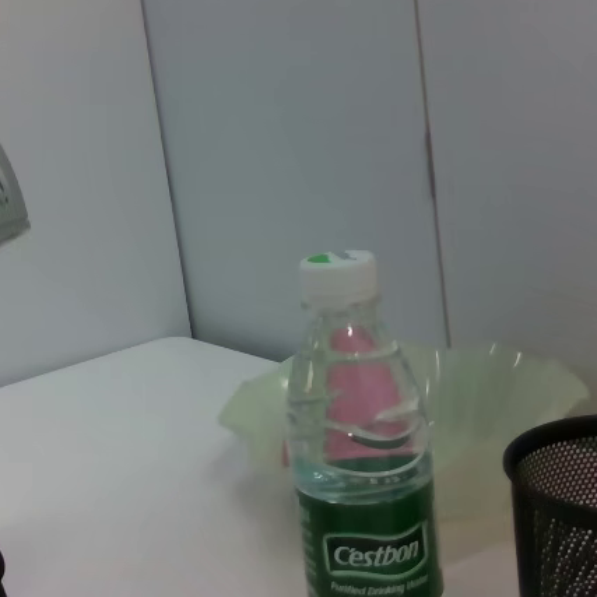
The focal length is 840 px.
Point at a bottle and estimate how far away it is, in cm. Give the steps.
Pixel: (357, 421)
Edge pixels: (288, 433), (426, 420)
Span in the image = √((426 − 288)² + (433 − 420)²) = 139 px
Physical span ≈ 5.8 cm
Distance from the camera = focal length × physical span / span in the image = 840 × 5.8 / 139 = 35.1 cm
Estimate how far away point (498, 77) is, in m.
0.559
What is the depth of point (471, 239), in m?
0.613
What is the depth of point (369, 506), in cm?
35.1
